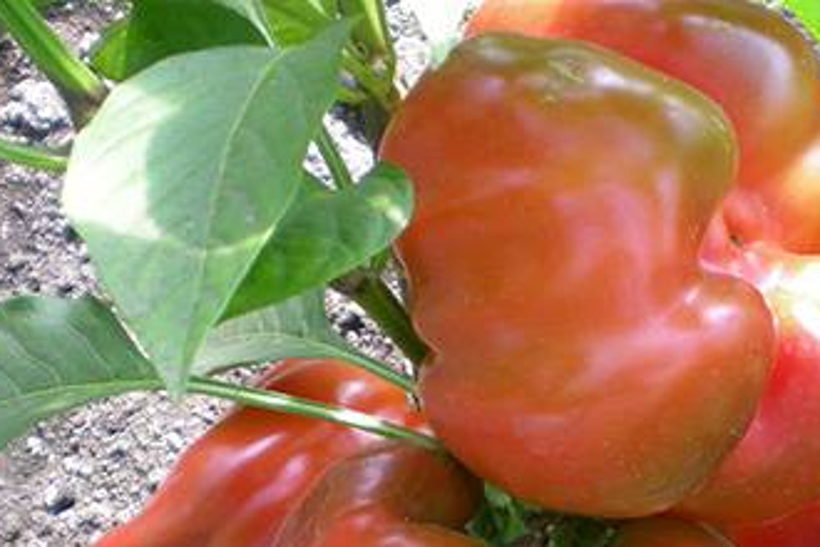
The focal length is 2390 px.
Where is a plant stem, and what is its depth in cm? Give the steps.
Location: (309, 411)
Edge pixels: (190, 381), (443, 446)
Size in pixels = √((443 - 190)² + (446 - 381)²) = 261 px
True size ≈ 5.5 cm
Depth = focal length × true size / size in pixels = 2390 × 5.5 / 261 = 50.4 cm
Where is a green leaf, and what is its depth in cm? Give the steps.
Location: (195, 182)
Edge pixels: (125, 319), (336, 26)
Size in pixels = √((336 - 125)² + (319 - 26)²) = 361 px
True size ≈ 5.5 cm
Depth = focal length × true size / size in pixels = 2390 × 5.5 / 361 = 36.4 cm
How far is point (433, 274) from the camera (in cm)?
44.0
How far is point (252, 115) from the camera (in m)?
0.379
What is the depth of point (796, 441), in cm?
46.5
